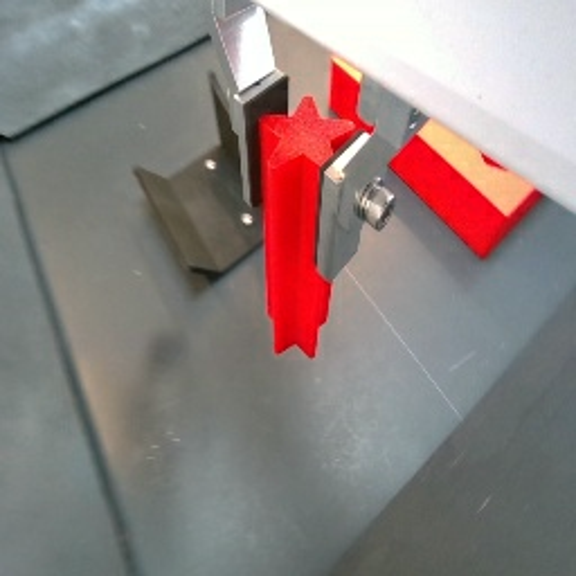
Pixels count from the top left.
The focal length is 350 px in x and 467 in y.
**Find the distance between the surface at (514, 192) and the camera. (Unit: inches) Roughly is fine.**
12

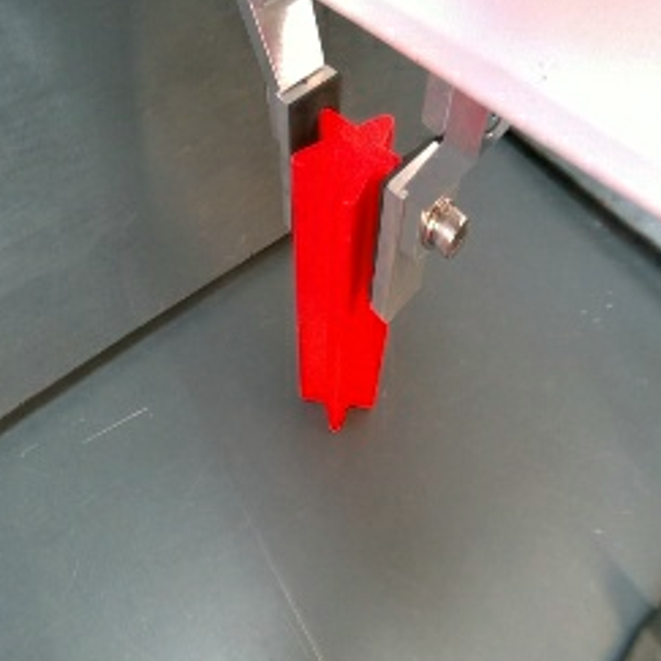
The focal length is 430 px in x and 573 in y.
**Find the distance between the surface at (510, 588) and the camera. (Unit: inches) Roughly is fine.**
7

